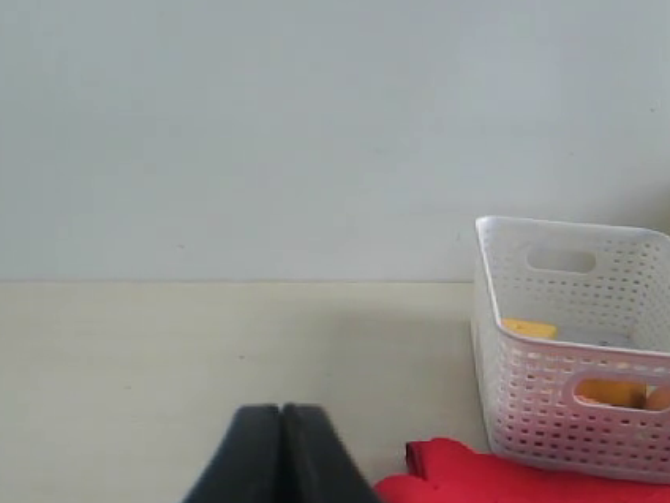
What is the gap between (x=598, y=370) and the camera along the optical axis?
1.450 ft

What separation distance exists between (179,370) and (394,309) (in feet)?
0.68

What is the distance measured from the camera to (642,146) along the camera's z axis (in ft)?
2.32

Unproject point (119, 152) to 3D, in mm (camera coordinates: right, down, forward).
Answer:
(-189, -87, 671)

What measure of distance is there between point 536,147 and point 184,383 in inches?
14.43

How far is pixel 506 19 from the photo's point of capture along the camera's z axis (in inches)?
25.42

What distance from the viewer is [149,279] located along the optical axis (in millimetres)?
728

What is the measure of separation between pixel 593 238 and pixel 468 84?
16.9 cm

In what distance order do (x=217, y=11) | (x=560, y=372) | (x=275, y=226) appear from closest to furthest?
(x=560, y=372), (x=217, y=11), (x=275, y=226)

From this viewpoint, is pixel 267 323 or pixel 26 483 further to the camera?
pixel 267 323

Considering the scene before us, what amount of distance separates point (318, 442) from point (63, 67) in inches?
23.76

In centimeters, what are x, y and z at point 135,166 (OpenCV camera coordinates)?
(-17.7, -7.5, 67.8)

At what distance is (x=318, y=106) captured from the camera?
0.67m

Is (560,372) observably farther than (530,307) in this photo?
No

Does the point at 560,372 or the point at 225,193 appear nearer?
the point at 560,372

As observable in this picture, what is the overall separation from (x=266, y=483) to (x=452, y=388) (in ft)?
1.67

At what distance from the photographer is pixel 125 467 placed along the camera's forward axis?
0.48 meters

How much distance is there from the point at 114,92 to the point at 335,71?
18.7 cm

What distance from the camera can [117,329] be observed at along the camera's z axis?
644mm

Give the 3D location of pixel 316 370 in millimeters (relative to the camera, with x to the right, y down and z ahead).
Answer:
(-14, 92, 599)

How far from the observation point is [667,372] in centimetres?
43.5

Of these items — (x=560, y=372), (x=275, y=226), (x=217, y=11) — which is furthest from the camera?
(x=275, y=226)

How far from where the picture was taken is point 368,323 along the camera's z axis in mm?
673
